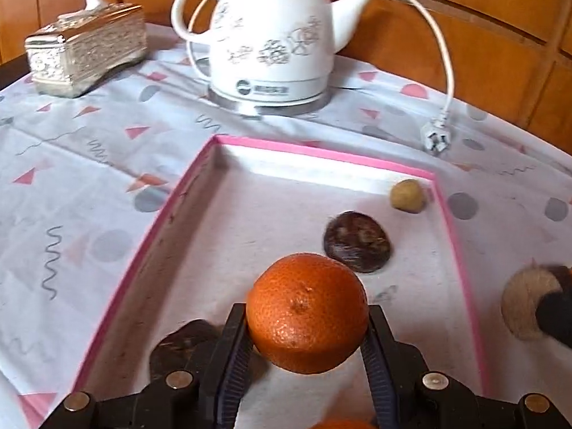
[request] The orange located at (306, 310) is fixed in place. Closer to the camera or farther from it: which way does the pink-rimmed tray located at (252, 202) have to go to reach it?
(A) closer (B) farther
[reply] A
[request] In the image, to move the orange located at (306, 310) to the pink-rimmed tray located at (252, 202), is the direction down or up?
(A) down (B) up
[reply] B
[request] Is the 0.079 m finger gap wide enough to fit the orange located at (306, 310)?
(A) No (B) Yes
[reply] B
